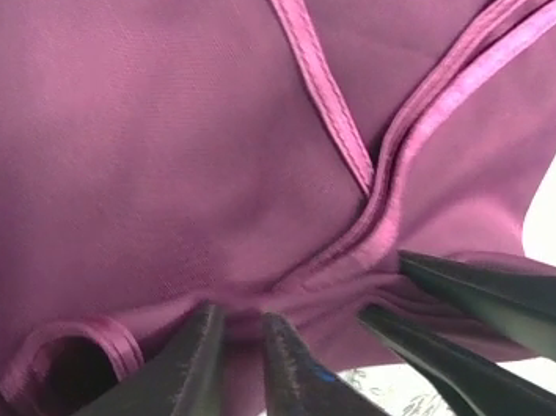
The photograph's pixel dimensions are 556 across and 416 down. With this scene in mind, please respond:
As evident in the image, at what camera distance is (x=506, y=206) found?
234 mm

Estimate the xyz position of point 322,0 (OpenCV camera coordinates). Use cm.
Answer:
(1.0, -4.8, 14.7)

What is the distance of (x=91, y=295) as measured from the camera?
0.131 meters

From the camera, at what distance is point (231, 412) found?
16.6 centimetres

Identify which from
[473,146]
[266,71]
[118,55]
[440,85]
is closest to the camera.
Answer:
[118,55]

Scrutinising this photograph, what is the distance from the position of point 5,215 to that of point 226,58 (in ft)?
0.186

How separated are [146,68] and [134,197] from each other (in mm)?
27

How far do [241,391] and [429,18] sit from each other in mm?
114

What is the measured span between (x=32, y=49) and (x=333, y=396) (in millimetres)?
78

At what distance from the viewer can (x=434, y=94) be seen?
18.3 cm

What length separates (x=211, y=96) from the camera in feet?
0.444

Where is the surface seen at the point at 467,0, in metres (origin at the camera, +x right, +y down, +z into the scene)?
(0.053, -0.058, 0.180)

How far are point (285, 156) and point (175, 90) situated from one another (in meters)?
0.037

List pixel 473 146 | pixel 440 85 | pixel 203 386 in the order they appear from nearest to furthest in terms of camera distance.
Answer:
pixel 203 386 → pixel 440 85 → pixel 473 146

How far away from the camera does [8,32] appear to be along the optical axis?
10.5cm

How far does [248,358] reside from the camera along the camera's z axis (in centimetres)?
16.2

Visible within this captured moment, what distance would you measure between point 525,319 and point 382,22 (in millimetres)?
82

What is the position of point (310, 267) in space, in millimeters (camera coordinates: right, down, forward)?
(9, 16, 168)

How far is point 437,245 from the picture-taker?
0.668ft

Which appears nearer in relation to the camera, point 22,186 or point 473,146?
point 22,186

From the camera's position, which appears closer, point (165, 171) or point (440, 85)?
point (165, 171)

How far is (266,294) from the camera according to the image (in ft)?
0.534

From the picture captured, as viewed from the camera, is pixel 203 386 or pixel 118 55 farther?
pixel 118 55
